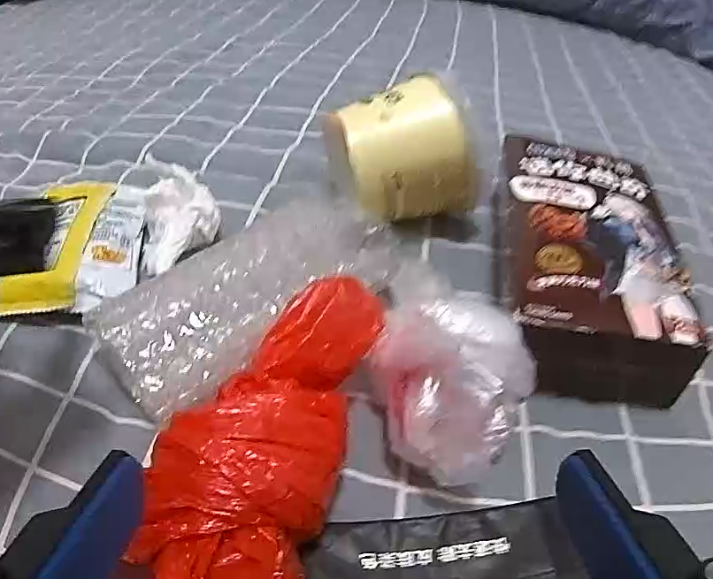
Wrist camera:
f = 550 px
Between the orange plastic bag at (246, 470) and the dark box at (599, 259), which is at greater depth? the dark box
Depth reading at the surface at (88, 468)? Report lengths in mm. 186 millimetres
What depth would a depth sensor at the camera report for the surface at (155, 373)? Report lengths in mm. 197 millimetres
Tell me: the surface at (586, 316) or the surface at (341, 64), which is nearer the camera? the surface at (586, 316)
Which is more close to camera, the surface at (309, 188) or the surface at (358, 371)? the surface at (358, 371)
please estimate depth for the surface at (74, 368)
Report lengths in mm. 220 millimetres
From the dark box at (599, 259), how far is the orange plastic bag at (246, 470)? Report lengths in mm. 173 millimetres
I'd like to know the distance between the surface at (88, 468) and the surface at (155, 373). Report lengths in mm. 48 millimetres
